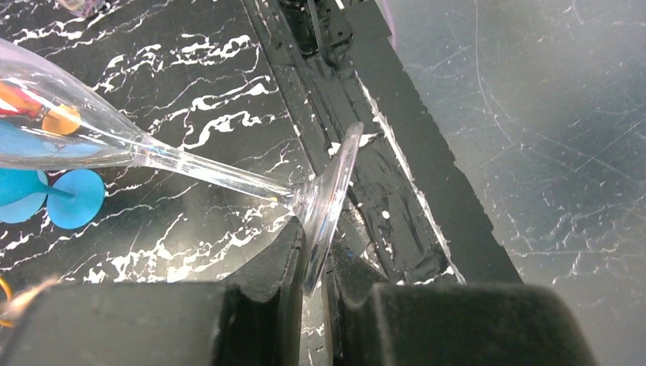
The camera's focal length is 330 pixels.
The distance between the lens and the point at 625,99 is 14.1 inches.
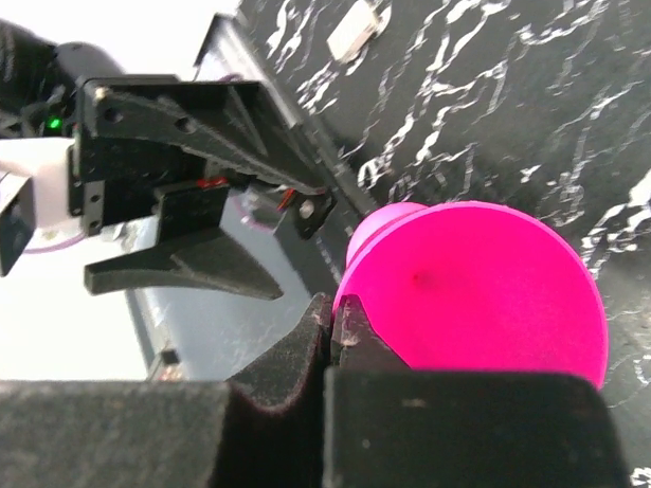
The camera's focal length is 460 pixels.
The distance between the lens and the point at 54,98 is 11.5 inches.
